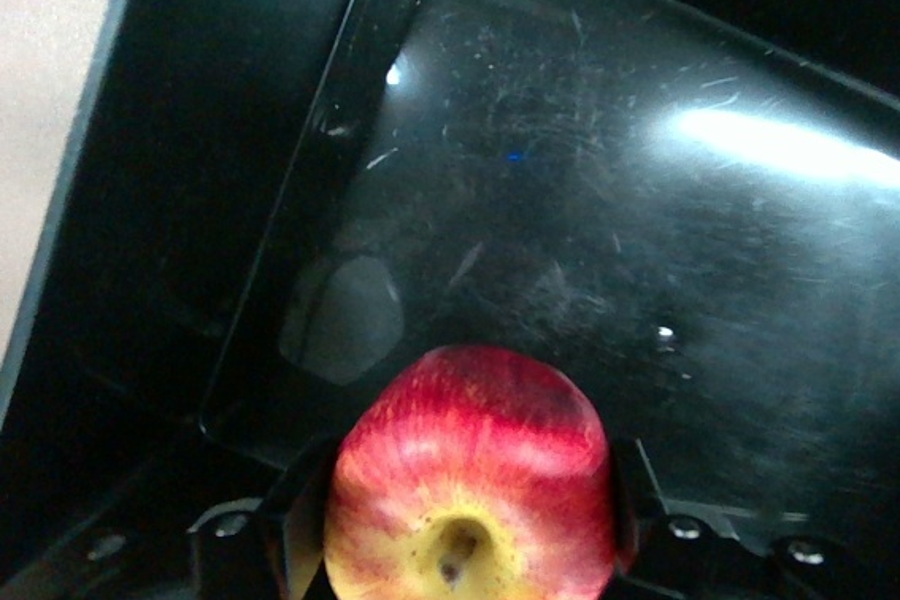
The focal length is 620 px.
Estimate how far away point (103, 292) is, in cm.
14.9
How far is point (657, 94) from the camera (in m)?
0.21
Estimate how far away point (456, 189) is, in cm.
22.0
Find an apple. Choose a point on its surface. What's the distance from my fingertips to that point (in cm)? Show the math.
Where the fingertips would meet: pixel (474, 483), depth ≈ 16.4 cm
Apple: pixel (470, 492), depth ≈ 12.5 cm
Forward = object depth - fingertip depth = 12.5 - 16.4 = -3.9 cm
Right of the fingertips ≈ 0.2 cm
Down from the fingertips ≈ -1.3 cm
Total distance = √(forward² + right² + down²) = √((-3.9)² + 0.2² + (-1.3)²) = 4.1 cm
